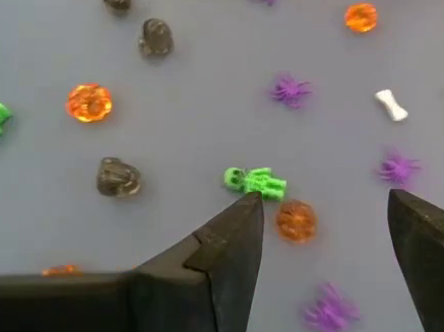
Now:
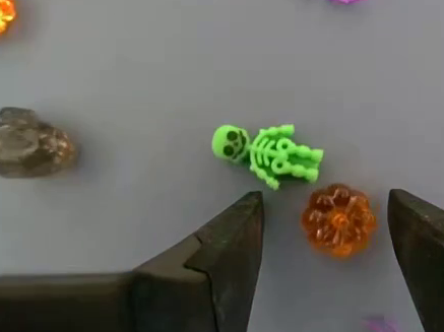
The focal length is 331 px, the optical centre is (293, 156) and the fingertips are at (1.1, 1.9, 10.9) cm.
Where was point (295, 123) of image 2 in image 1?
[270, 167]
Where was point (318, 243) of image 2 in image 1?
[286, 236]
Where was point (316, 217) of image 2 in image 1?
[284, 219]
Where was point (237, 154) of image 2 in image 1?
[239, 183]
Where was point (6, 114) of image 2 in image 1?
[107, 160]
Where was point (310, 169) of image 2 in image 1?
[279, 191]
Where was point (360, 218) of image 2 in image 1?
[310, 220]
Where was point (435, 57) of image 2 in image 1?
[343, 135]
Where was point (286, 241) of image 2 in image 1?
[266, 236]
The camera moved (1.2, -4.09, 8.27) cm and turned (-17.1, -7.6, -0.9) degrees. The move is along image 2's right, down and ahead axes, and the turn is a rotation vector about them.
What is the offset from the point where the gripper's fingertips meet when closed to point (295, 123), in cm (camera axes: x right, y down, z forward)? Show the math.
Same point in image 1: (270, 167)
Lens distortion: small
With the camera's turn undone = (270, 167) rotated by (17.1, 7.6, 0.9) degrees = (315, 66)
Parallax in y = 66 - 123 = -57 px
Pixels from centre = 66 - 156 = -90 px
Depth = (focal length * move down - pixels from centre * move ahead) / parallax = (331 * (-4.09) - (-90) * 8.27) / (-57) = (-1353.79 - (-744.3)) / (-57) = -609.49 / (-57) = 10.7 cm
Right of the camera = (x - centre x) * depth / focal length = (295 - 293) * 10.7 / 331 = 0.1 cm
Down from the camera = (y - centre y) * depth / focal length = (123 - 156) * 10.7 / 331 = -1.1 cm
Offset = (right, down, depth) - fingertips = (0.1, -1.1, 10.7) - (1.1, 1.9, 10.9) = (-1.0, -3.0, -0.2) cm
Between the fingers? no
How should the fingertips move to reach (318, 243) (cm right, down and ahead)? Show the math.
Same point in image 1: (286, 236)
Lens distortion: small
With the camera's turn undone = (286, 236) rotated by (17.1, 7.6, 0.9) degrees = (330, 136)
Parallax in y = 136 - 243 = -107 px
Pixels from centre = 136 - 156 = -20 px
Depth = (focal length * move down - pixels from centre * move ahead) / parallax = (331 * (-4.09) - (-20) * 8.27) / (-107) = (-1353.79 - (-165.4)) / (-107) = -1188.39 / (-107) = 11.1 cm
Right of the camera = (x - centre x) * depth / focal length = (318 - 293) * 11.1 / 331 = 0.8 cm
Down from the camera = (y - centre y) * depth / focal length = (243 - 156) * 11.1 / 331 = 2.9 cm
Offset = (right, down, depth) - fingertips = (0.8, 2.9, 11.1) - (1.1, 1.9, 10.9) = (-0.3, 1.0, 0.2) cm
Between the fingers? maybe
